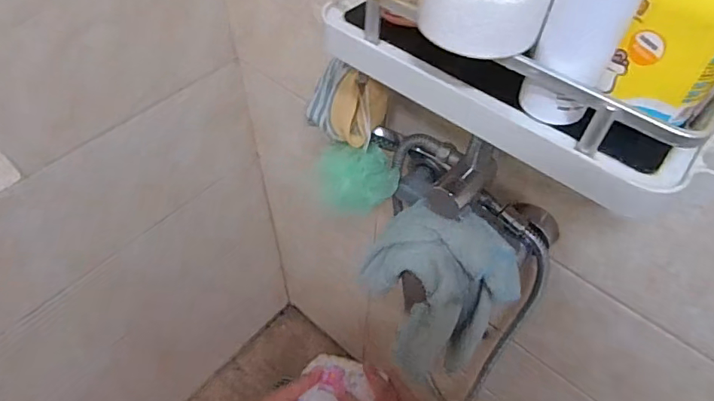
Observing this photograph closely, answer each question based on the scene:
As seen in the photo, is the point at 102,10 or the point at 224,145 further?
the point at 224,145

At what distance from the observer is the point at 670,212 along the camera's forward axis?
1.384ft

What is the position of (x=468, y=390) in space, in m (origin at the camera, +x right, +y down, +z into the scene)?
(0.185, 0.316, 0.797)

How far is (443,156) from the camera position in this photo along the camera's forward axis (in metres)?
0.497

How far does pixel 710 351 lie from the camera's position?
481 mm

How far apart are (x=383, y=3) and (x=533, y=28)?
0.362 feet

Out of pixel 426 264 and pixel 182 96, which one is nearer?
pixel 426 264

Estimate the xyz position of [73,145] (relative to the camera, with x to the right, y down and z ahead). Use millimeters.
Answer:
(-391, -76, 669)

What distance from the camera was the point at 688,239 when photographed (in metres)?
0.425

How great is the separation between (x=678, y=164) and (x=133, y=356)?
110.5cm

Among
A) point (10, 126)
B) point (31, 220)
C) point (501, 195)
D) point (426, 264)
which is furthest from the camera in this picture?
point (31, 220)

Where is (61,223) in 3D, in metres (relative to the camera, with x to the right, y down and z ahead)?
(-0.446, 0.035, 0.734)

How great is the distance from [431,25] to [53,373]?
3.250ft

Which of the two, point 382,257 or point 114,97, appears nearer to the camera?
point 382,257

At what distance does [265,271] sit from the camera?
1.197m

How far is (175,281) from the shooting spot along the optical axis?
1018 millimetres

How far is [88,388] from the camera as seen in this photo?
3.386 ft

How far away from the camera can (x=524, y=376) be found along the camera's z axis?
1058 millimetres

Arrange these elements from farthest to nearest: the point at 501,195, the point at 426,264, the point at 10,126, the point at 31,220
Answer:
the point at 31,220 > the point at 10,126 > the point at 501,195 > the point at 426,264

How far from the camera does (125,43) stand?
639 mm

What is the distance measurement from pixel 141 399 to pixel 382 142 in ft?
3.295

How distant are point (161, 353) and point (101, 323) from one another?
237 millimetres

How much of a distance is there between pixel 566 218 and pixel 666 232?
10.1 centimetres
